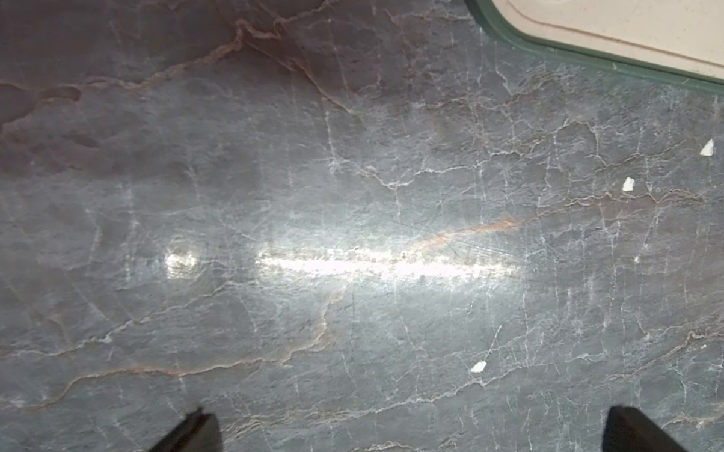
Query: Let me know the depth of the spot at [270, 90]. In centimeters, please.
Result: About 14.9 centimeters from the camera.
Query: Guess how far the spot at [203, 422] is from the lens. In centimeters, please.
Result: Its depth is about 9.7 centimeters.
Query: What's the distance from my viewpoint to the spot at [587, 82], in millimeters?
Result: Estimated at 163 millimeters.
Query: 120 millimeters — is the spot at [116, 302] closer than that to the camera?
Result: no
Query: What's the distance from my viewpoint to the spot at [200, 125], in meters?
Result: 0.150 meters from the camera.
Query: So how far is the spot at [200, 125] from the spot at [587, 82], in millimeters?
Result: I'd say 158 millimeters.
